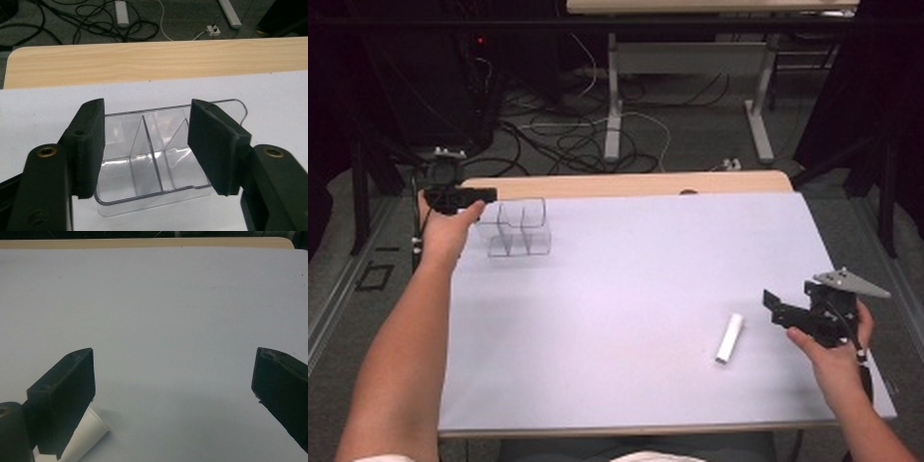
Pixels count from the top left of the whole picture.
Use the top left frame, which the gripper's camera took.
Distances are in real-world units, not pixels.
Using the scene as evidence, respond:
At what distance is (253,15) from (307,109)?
1459 mm

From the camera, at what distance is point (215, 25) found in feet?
4.626

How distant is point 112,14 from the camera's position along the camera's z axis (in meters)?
1.297

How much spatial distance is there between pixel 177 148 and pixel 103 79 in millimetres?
149

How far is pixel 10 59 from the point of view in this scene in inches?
11.83

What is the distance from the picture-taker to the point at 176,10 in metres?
1.421

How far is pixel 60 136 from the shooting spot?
0.239 meters

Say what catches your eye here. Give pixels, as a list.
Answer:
- tray [157,154]

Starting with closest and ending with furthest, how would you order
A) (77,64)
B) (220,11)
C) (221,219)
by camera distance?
(221,219) → (77,64) → (220,11)

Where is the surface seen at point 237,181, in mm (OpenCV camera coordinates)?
(31, 25, 85)

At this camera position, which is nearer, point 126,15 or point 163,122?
point 163,122

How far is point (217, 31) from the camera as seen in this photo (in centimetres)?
137.5

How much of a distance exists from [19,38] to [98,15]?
467 mm

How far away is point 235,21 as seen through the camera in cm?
142.3

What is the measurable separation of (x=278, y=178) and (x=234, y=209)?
20.2 centimetres

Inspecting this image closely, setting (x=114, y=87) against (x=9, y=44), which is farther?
(x=9, y=44)

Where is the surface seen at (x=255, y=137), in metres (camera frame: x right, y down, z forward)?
(0.131, 0.028, 0.293)

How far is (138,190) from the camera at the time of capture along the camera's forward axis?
229 mm
